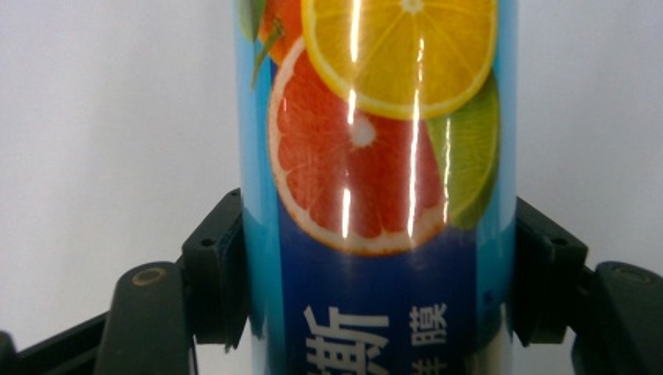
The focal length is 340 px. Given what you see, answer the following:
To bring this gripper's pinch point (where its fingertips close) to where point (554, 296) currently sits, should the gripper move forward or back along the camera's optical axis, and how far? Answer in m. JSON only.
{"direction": "back", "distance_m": 0.047}

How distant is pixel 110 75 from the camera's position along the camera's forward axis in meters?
0.123

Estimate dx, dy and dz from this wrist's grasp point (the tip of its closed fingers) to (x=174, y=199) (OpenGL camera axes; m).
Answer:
(-0.067, 0.003, -0.011)

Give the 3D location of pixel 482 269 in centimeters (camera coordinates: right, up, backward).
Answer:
(2.2, -1.2, -4.9)

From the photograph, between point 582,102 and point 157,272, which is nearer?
point 157,272

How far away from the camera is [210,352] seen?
114 millimetres

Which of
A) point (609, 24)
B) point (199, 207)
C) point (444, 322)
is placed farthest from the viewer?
point (199, 207)

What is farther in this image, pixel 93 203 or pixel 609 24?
pixel 93 203

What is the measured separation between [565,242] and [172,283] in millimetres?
75

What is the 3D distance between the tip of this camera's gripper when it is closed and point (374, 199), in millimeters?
69

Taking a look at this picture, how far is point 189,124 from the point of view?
0.392 feet

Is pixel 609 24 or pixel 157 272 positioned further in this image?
pixel 609 24

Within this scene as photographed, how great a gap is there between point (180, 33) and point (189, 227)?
0.068m

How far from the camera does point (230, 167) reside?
0.119 m

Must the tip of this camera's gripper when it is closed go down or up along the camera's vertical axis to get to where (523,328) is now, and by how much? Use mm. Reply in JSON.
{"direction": "down", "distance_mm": 23}

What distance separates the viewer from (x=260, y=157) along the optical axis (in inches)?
2.01

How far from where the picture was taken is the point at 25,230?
0.450 ft

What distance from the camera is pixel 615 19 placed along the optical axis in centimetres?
9.2

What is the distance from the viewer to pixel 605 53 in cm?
9.4

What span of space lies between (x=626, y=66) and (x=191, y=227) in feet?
0.475

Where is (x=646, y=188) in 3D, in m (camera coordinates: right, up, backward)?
(0.089, 0.000, -0.095)

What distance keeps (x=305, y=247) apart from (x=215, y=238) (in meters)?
0.029

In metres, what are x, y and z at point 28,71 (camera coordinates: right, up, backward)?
(-0.115, 0.045, -0.128)

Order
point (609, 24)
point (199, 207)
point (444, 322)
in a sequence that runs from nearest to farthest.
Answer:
point (444, 322) < point (609, 24) < point (199, 207)

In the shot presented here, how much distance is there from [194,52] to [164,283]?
0.085m

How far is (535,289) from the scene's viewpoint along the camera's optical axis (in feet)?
0.225

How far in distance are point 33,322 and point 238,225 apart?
13.3 centimetres
